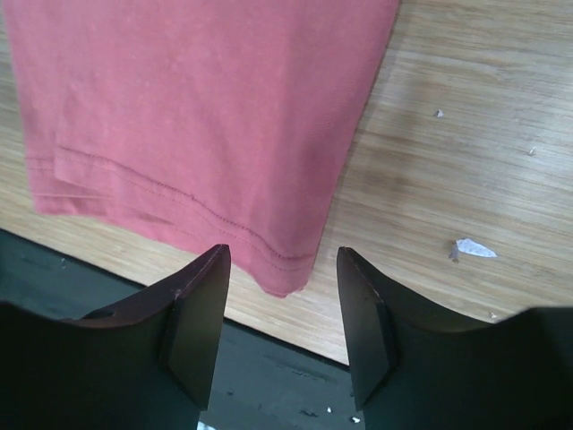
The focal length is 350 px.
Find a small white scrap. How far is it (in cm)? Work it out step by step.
Pixel: (466, 245)
Edges: (455, 243), (494, 252)
Size in pixels = √((494 - 455)² + (252 - 243)²) = 40 px
Real size ≈ 1.7 cm
Distance = focal length · real size / size in pixels = 350 · 1.7 / 40 = 14.9 cm
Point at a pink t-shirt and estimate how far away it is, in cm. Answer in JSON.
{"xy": [190, 123], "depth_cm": 18.1}
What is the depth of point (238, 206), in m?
0.19
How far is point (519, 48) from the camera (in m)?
0.12
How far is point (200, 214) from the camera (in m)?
0.20
